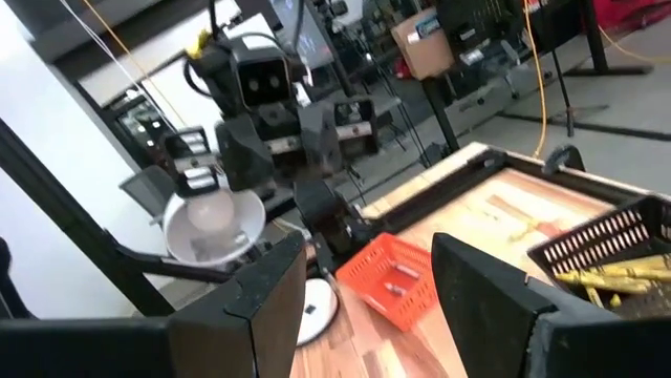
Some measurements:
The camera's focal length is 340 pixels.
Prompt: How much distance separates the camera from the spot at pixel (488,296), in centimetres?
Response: 7

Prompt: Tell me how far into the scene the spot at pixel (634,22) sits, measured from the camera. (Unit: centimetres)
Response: 315

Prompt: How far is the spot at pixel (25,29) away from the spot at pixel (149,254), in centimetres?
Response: 344

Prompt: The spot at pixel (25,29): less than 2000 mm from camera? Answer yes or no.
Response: no

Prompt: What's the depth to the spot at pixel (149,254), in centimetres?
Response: 62

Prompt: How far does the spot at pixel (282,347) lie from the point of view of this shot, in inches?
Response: 3

